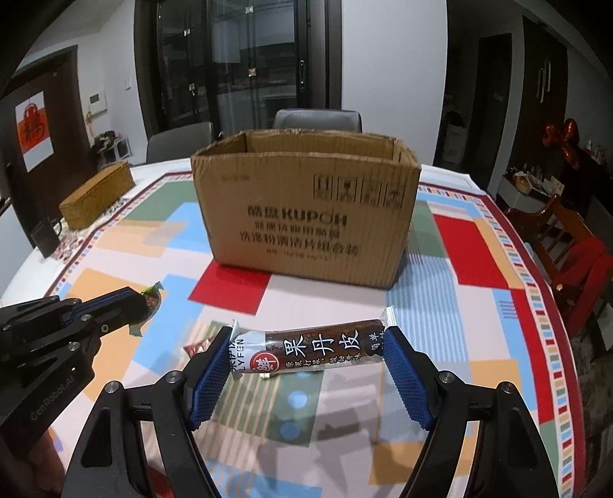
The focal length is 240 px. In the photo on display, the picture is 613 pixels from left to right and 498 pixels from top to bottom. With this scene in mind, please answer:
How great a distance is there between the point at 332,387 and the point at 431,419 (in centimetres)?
15.4

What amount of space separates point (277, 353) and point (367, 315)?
170 millimetres

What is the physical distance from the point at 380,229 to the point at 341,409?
170 millimetres

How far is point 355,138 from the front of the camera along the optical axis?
28.9 cm

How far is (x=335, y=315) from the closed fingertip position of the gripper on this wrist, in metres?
0.128

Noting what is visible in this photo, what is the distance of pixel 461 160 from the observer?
2.707 meters

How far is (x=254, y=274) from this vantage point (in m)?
0.299

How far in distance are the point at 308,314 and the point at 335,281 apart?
0.058 meters

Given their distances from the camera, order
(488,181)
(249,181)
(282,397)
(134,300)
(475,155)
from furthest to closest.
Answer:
(475,155)
(488,181)
(249,181)
(282,397)
(134,300)

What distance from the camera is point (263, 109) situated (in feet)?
4.318

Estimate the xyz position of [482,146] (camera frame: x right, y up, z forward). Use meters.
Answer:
(2.167, 1.471, 2.108)

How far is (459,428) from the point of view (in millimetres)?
46

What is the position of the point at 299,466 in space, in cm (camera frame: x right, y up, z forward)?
(-0.9, -16.6, 14.1)

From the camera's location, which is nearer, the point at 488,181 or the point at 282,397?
the point at 282,397

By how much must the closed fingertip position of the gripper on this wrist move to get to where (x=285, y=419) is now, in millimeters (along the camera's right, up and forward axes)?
(-22, -98, 44)

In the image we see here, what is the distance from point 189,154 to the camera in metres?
0.787

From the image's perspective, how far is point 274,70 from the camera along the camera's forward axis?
1101mm

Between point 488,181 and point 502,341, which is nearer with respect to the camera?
point 502,341

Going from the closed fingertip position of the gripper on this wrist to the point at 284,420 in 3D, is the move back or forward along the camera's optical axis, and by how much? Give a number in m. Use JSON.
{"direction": "forward", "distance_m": 0.043}

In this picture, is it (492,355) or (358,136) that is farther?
(358,136)

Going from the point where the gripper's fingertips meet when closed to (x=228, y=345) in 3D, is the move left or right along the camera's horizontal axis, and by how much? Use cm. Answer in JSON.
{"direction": "left", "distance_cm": 3.8}

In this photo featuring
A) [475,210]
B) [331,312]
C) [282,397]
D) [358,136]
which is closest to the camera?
[282,397]

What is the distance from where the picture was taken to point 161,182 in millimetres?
574

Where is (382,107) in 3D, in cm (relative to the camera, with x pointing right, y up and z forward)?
(40.5, 88.0, 107.3)

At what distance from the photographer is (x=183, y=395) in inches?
2.51

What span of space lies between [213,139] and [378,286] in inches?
34.16

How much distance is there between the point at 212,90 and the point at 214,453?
1857 millimetres
